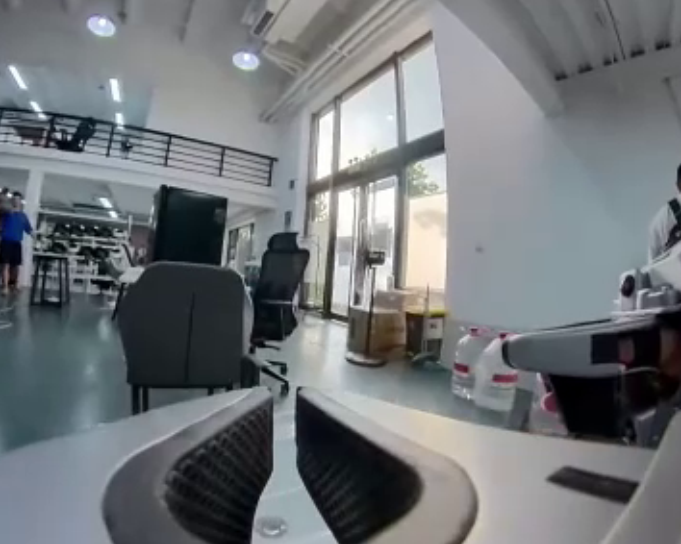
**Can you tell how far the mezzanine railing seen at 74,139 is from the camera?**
3.86m.

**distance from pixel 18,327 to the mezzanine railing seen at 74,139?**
4.47m.

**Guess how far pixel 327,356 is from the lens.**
2.92m.

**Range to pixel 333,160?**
5.19m.

